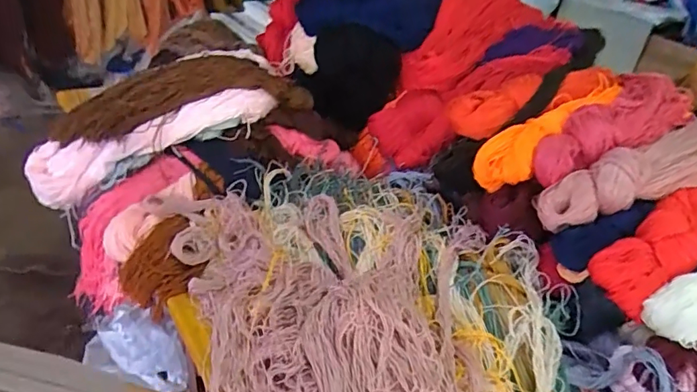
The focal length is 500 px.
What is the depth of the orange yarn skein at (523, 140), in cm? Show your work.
Opposite edges: (472, 169), (618, 95)
True span ≈ 21.6 cm
Span in pixels = √((618 − 472)² + (169 − 95)²) = 164 px
Distance = focal length × true span / span in pixels = 500 × 21.6 / 164 = 65.9 cm
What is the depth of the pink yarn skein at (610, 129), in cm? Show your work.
Opposite edges: (533, 174), (690, 94)
True span ≈ 22.5 cm
Span in pixels = √((690 − 533)² + (174 − 94)²) = 176 px
Distance = focal length × true span / span in pixels = 500 × 22.5 / 176 = 63.9 cm
